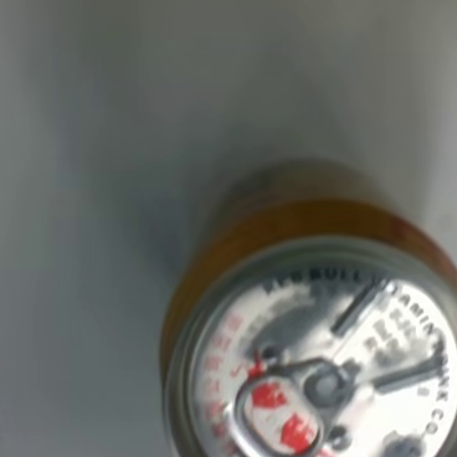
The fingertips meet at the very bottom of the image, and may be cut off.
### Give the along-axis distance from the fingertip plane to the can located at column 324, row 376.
1.7 cm.

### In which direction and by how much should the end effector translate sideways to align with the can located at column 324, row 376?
0.4 cm right.

